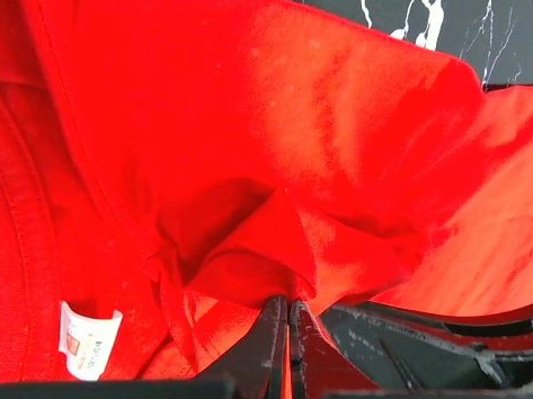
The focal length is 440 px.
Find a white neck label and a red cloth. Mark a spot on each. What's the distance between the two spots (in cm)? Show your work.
White neck label: at (86, 336), depth ≈ 15.7 cm
Red cloth: at (174, 150), depth ≈ 15.8 cm
Offset in the image plane ≈ 7.4 cm
Depth offset = 15.8 − 15.7 = 0.1 cm
Total distance = √(offset in the image plane² + depth offset²) = √(7.4² + 0.1²) = 7.4 cm
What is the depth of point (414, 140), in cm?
23.4
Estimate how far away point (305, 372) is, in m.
0.083
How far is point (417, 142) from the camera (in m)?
0.236
